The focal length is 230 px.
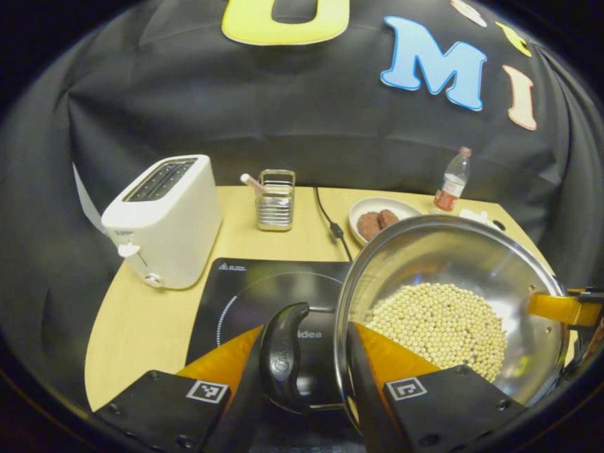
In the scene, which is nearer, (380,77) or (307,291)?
(307,291)

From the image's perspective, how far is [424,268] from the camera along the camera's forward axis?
229 millimetres

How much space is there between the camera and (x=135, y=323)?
276 mm

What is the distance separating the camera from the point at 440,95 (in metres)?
0.43

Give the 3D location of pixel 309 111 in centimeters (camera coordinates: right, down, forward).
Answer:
(1.8, -32.7, 48.9)

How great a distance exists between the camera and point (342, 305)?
13.5cm

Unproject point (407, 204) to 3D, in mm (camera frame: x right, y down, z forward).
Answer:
(280, -68, 541)

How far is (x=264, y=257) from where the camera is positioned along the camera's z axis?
425 mm

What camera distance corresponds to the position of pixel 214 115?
0.46m

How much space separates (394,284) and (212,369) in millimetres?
202

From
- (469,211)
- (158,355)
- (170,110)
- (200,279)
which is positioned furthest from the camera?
(469,211)

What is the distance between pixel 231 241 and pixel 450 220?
40.4cm

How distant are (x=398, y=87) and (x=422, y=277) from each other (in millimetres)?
545

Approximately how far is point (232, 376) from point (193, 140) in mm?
601

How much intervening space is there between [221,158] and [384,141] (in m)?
0.45

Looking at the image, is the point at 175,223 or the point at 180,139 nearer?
the point at 175,223

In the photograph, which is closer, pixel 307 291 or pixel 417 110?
pixel 307 291

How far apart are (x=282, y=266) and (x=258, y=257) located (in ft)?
0.33

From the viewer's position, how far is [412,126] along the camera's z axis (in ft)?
1.68

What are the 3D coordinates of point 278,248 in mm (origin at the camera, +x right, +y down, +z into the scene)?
(-47, 51, 446)

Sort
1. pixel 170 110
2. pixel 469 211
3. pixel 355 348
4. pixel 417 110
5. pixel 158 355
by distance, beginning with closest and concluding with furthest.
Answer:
pixel 355 348 → pixel 158 355 → pixel 170 110 → pixel 417 110 → pixel 469 211

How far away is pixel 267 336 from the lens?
0.386ft

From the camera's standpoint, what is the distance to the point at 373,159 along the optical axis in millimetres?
587
